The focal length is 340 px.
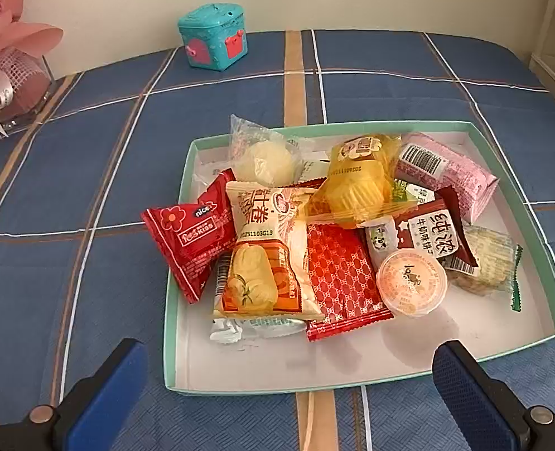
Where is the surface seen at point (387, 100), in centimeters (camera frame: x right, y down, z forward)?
(13.3, -15.3, 38.2)

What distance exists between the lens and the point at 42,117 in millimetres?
472

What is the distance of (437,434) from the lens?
18.0cm

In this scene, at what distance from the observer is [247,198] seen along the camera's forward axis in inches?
8.77

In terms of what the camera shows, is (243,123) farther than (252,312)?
Yes

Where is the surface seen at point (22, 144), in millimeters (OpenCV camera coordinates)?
(-413, -135, 431)

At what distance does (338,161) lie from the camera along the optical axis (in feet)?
0.774

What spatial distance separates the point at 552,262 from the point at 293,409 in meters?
0.263

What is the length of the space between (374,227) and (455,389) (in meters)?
0.164

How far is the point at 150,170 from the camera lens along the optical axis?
351 mm

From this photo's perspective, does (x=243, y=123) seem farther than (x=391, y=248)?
Yes

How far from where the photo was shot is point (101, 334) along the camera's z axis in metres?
0.246

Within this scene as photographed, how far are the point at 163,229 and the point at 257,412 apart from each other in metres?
0.144

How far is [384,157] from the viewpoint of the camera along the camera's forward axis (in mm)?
220

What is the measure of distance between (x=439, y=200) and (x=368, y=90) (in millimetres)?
231

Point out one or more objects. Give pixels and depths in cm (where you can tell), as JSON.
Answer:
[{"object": "jelly cup", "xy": [409, 282], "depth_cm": 20.9}, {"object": "pink bar", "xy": [449, 171], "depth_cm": 26.3}, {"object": "teal-rimmed white tray", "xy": [493, 350]}, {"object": "yellow cake", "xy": [357, 181], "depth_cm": 21.1}, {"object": "red packet", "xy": [192, 238], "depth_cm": 23.2}]

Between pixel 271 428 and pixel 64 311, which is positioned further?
pixel 64 311

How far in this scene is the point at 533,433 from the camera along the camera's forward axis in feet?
0.167
